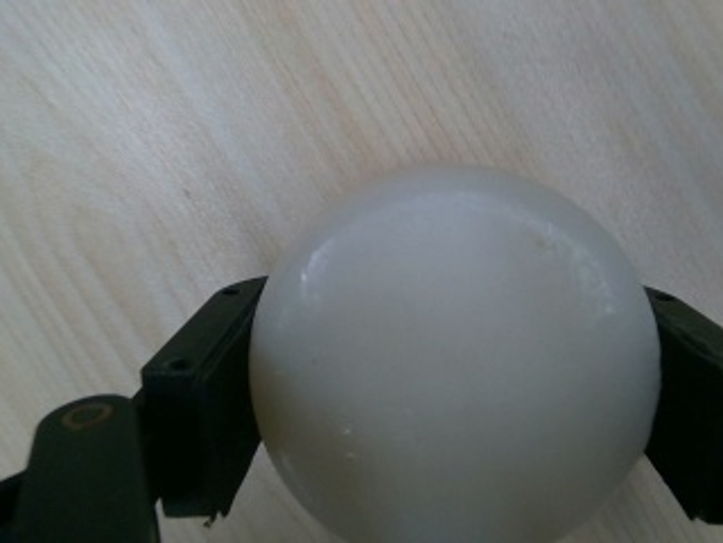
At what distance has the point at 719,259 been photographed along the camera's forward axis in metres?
0.10

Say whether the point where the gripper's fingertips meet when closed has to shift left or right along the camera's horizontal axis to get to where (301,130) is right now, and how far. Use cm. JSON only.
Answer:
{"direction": "left", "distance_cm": 2.8}

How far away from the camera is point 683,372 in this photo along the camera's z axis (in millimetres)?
71

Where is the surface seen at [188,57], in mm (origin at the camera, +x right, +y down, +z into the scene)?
(-37, -45, 106)

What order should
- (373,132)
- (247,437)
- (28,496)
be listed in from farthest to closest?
(373,132), (247,437), (28,496)

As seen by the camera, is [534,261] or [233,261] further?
[233,261]

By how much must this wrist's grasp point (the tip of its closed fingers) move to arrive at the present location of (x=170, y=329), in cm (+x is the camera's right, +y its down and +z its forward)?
(-5.9, 0.7, 0.3)

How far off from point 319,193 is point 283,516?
78 millimetres

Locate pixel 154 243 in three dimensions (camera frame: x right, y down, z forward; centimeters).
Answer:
(-4.6, -0.6, 11.2)

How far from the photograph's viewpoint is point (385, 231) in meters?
0.07

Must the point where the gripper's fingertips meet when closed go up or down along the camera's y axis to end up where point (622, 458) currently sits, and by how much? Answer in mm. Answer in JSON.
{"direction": "down", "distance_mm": 22}

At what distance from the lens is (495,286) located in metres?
0.07

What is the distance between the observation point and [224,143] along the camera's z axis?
10.8 centimetres

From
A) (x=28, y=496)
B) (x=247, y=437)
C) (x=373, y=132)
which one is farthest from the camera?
(x=373, y=132)

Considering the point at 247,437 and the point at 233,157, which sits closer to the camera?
the point at 247,437

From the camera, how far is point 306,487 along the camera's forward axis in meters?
0.08

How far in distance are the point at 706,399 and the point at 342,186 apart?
3.00 inches

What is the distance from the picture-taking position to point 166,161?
110 mm

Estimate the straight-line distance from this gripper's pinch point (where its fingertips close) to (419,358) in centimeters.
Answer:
4.4

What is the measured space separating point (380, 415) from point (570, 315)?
30 millimetres

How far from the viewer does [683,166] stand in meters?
0.10

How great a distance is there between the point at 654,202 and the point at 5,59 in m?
0.14

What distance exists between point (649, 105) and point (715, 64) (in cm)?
1.5

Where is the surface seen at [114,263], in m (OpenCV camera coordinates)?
(-0.056, -0.002, 0.114)

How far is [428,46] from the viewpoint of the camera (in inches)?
4.00

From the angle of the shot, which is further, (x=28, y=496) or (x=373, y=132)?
(x=373, y=132)

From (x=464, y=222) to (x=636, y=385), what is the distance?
0.04 m
